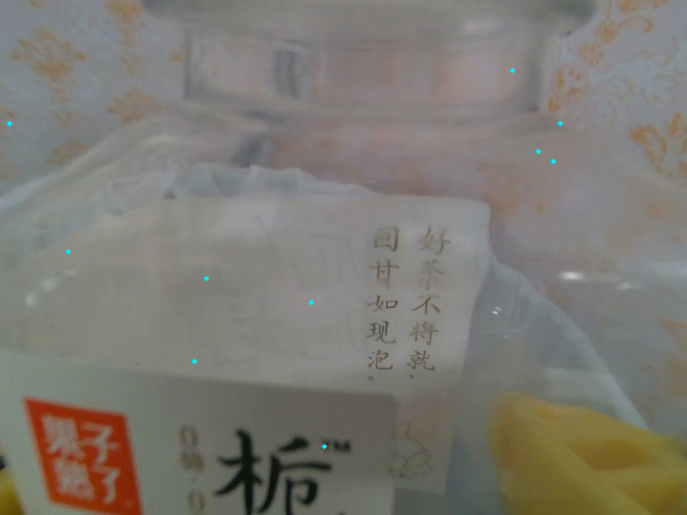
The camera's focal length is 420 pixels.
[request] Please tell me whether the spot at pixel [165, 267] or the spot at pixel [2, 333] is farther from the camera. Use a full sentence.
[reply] Checking the spot at pixel [165, 267] against the spot at pixel [2, 333], the farther from the camera turns out to be the spot at pixel [165, 267].
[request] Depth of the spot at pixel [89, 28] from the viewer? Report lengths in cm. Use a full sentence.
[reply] From where the picture was taken, the spot at pixel [89, 28] is about 40.4cm away.
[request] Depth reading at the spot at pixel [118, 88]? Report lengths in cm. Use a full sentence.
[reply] Seen from the camera, the spot at pixel [118, 88] lies at a depth of 45.8cm.
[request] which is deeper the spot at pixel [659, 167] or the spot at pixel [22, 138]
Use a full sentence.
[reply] Between the spot at pixel [659, 167] and the spot at pixel [22, 138], the object deeper in the scene is the spot at pixel [22, 138].
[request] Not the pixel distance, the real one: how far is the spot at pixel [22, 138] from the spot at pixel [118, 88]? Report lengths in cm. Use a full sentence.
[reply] The spot at pixel [22, 138] and the spot at pixel [118, 88] sit about 11.6cm from each other.
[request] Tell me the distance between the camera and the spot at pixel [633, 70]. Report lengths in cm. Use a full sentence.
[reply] The z-distance from the camera to the spot at pixel [633, 70] is 19.0cm.
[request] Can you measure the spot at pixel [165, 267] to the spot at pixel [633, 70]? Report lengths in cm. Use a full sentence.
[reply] The actual distance between the spot at pixel [165, 267] and the spot at pixel [633, 70] is close to 23.1cm.
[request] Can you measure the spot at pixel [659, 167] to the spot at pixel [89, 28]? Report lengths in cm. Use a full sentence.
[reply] The distance from the spot at pixel [659, 167] to the spot at pixel [89, 28] is 48.2cm.
